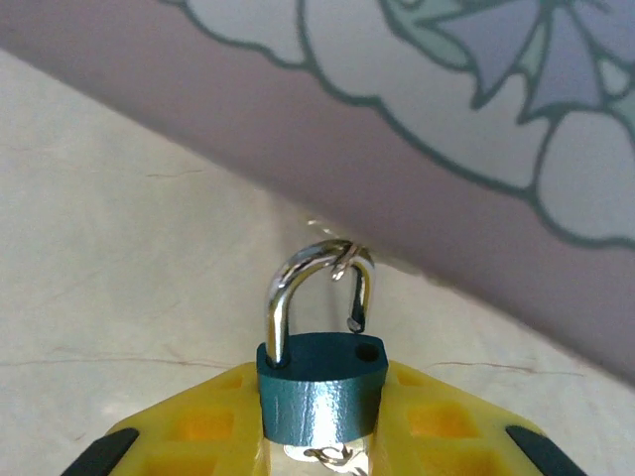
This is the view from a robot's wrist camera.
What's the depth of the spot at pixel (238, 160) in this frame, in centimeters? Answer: I'd estimate 11.0 centimeters.
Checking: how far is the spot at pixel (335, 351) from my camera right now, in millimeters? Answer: Looks like 80 millimeters.
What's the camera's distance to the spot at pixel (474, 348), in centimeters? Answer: Somewhere near 10.6 centimeters.
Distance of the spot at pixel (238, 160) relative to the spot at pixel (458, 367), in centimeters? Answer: Just about 8.4 centimeters.
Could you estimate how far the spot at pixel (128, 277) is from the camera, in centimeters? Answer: That's 11.2 centimeters.
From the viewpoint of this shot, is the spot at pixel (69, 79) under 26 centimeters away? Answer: yep
